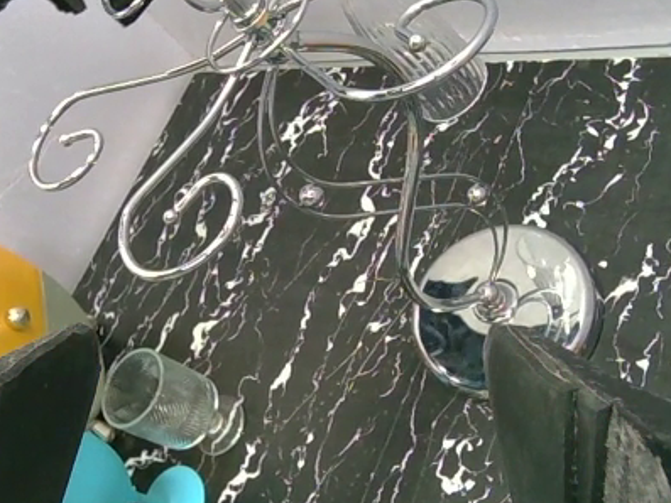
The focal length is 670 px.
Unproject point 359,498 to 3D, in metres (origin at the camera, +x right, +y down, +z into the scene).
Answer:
(0.018, 0.190, 0.507)

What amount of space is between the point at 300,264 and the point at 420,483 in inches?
9.91

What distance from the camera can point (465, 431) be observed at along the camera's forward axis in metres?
0.488

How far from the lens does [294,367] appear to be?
59.9cm

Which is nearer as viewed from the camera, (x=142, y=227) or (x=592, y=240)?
(x=592, y=240)

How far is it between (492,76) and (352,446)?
0.369 m

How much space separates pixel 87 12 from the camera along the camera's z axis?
838mm

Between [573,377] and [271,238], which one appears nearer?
[573,377]

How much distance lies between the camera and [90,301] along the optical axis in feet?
2.679

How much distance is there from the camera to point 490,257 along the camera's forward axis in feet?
1.708

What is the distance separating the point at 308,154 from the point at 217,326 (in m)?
0.211

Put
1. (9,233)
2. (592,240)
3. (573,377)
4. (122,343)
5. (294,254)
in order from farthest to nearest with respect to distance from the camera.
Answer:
(9,233) > (122,343) > (294,254) > (592,240) > (573,377)

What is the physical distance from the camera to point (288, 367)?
23.78 inches

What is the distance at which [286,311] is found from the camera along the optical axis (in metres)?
0.637

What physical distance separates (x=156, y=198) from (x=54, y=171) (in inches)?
5.16

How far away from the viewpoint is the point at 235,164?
31.11 inches

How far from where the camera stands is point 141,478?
2.083 feet

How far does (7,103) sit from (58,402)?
2.513ft

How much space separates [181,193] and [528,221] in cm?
44.3

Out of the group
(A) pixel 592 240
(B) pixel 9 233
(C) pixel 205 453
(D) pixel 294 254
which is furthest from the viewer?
(B) pixel 9 233

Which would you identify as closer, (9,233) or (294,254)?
(294,254)

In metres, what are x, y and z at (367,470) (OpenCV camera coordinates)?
(0.025, 0.170, 0.514)

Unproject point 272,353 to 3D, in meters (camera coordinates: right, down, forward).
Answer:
(-0.058, 0.096, 0.620)
